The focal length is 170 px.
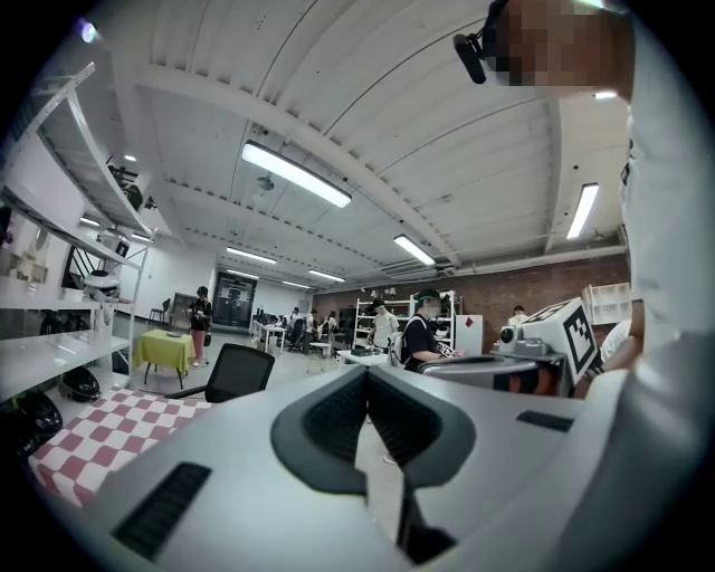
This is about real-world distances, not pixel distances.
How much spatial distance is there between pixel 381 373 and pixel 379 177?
7.204ft

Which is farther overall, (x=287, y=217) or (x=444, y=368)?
(x=287, y=217)

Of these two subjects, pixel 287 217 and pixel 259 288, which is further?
pixel 259 288

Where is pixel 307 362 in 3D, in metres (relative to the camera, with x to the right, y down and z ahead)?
(-1.414, 2.107, 4.207)

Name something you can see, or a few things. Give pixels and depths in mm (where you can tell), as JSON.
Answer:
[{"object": "red brick wall", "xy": [525, 289]}, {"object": "yellow-green cloth", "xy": [165, 349]}, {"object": "white ribbed ceiling", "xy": [368, 79]}, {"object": "dark doorway", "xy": [235, 301], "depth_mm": 4835}]

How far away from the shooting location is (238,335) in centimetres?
488.0

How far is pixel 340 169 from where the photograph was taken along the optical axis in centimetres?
154.4

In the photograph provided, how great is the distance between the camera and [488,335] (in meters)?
3.022

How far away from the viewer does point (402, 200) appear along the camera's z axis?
2.113 meters

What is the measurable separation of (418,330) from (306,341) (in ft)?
13.439

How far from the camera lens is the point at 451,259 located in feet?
11.232

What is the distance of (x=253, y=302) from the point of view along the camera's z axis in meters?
4.919

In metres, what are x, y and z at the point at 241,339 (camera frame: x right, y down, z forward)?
(-3.998, 1.843, 4.875)

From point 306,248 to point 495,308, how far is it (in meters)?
4.599

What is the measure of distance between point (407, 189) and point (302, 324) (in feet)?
14.171

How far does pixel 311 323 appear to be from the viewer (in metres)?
4.638

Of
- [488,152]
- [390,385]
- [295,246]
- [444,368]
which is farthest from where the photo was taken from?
[295,246]

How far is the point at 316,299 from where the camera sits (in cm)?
562.3
